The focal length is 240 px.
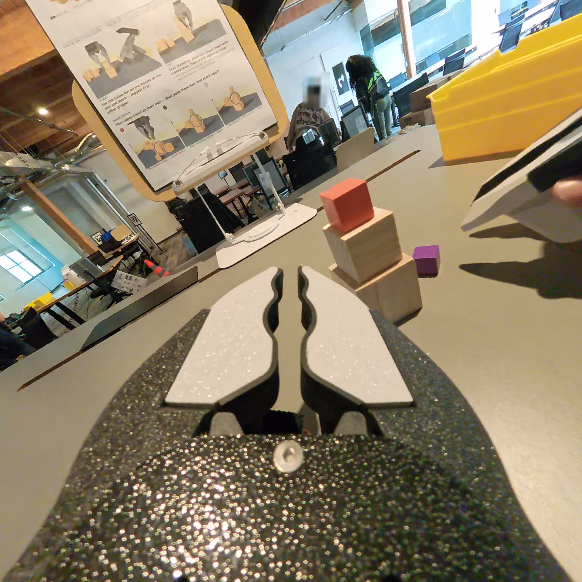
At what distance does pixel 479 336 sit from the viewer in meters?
0.167

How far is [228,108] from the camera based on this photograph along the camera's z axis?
471mm

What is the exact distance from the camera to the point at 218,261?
507mm

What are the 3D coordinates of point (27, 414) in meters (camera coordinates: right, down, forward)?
(-0.383, 0.180, 0.356)

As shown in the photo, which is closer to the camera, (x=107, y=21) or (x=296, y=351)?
(x=296, y=351)

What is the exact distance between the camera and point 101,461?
0.052 metres

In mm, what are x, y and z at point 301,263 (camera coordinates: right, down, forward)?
(16, -40, 355)

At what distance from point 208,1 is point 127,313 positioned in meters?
0.602

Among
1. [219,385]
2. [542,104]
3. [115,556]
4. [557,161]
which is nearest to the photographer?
[115,556]

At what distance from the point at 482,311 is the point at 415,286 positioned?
49 millimetres

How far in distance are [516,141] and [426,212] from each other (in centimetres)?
16.8

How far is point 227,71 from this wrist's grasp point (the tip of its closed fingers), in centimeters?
52.1

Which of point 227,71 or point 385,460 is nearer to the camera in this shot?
point 385,460

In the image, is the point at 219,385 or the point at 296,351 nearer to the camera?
the point at 219,385

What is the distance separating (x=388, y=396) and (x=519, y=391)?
12.4 centimetres

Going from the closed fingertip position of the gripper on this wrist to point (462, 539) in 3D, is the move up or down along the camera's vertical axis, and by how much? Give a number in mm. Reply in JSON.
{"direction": "down", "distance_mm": 51}

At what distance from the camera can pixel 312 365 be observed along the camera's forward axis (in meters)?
0.074

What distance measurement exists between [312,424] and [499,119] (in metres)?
0.448

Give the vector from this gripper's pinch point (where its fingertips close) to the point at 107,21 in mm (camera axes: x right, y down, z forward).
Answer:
(-311, -448, 271)

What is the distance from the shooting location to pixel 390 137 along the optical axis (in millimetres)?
2263

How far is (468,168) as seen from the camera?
36.0 cm

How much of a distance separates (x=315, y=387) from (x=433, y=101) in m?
0.478

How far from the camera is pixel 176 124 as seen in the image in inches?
18.07

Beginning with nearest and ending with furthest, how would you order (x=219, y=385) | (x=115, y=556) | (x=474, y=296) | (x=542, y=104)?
(x=115, y=556) → (x=219, y=385) → (x=474, y=296) → (x=542, y=104)

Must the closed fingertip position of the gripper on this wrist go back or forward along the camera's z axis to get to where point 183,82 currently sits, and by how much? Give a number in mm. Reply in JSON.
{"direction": "forward", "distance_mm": 302}

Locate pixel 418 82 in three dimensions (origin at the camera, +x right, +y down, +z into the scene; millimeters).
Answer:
(1305, -2131, 2500)

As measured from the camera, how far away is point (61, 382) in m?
0.393
